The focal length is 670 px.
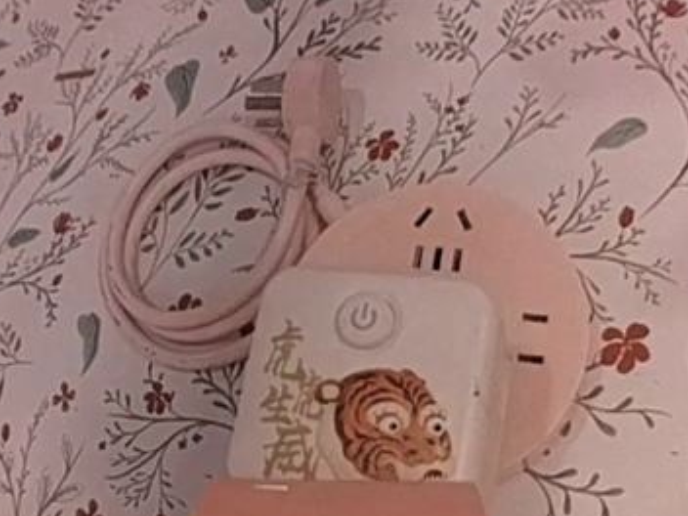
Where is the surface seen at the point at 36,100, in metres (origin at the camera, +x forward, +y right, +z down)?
(0.351, -0.177, -0.094)

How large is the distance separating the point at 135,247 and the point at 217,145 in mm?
58

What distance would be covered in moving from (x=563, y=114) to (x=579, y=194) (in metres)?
0.036

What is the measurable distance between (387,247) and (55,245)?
17.6 cm

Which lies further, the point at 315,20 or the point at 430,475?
the point at 315,20

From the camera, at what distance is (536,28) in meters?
0.269

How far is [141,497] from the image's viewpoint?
240 mm

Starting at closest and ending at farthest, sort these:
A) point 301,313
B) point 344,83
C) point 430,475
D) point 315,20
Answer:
1. point 430,475
2. point 301,313
3. point 344,83
4. point 315,20

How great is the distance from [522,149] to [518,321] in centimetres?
8.3

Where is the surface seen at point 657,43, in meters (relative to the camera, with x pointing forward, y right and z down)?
(0.249, 0.130, -0.091)

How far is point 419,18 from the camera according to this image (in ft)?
0.948

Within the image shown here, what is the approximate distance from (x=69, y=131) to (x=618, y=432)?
0.974ft

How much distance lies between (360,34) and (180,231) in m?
0.120

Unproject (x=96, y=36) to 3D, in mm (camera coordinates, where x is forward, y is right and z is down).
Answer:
(357, -142, -131)

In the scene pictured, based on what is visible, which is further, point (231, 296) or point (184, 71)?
point (184, 71)

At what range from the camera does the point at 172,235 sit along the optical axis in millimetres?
282

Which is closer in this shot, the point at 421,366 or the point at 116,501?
the point at 421,366

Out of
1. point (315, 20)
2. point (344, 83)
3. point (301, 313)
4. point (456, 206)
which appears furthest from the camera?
point (315, 20)

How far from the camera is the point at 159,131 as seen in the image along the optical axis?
1.014ft

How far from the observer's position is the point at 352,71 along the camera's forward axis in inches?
11.30

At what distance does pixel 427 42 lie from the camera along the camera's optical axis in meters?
0.282

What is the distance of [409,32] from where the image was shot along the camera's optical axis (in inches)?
11.31

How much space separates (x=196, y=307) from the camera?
0.871ft
